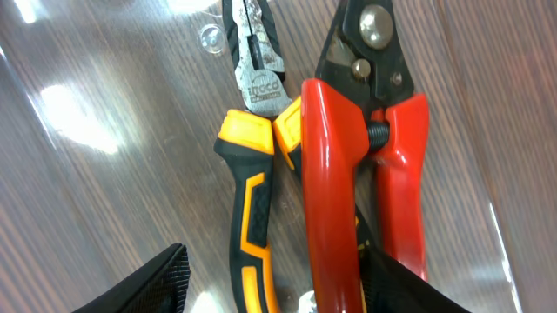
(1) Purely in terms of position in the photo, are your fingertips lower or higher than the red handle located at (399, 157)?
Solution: In the photo, the fingertips appear lower than the red handle located at (399, 157).
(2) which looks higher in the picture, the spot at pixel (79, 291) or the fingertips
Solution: In the picture, the fingertips appear higher than the spot at pixel (79, 291).
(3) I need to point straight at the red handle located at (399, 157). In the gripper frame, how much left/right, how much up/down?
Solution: The alignment correction needed for the red handle located at (399, 157) in the gripper frame is 4.2 cm right and 3.1 cm up.
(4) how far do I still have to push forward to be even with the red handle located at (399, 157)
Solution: Roughly 1.5 cm.
